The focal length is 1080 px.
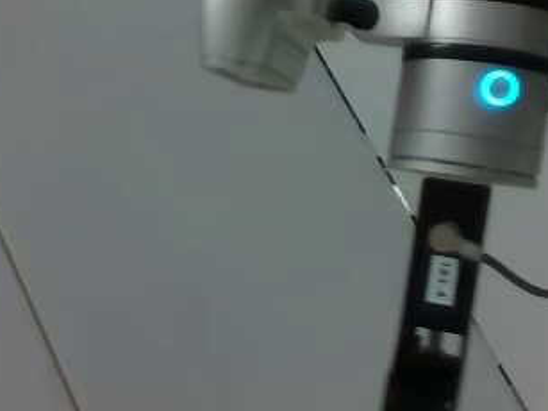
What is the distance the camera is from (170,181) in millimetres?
807

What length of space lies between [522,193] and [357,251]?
140 mm

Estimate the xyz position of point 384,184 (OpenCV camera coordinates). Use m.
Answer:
(0.097, -0.018, 0.975)

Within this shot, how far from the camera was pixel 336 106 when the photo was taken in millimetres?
989

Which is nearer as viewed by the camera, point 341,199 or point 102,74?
point 102,74

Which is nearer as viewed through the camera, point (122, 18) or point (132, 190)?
point (132, 190)

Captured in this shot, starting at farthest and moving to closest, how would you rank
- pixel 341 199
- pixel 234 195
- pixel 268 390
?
pixel 341 199 > pixel 234 195 > pixel 268 390

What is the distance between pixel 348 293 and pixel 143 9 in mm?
284

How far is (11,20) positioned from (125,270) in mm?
209

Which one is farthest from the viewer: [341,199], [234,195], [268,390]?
[341,199]

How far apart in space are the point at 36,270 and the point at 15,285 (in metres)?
0.020

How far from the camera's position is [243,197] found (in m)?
0.850

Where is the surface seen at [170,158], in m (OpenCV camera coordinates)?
(-0.078, -0.036, 0.819)

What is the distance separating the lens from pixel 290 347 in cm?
80.1

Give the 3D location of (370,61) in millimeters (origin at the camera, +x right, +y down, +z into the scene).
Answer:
(86, -129, 981)

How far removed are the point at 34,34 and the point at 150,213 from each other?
16.0 cm

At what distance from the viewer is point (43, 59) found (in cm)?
78.6

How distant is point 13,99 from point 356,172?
333mm

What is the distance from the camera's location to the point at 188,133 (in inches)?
33.31

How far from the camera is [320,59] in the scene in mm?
1012

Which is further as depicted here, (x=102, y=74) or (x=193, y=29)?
(x=193, y=29)

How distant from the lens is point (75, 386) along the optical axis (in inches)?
26.22

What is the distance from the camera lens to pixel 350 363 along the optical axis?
0.834 meters
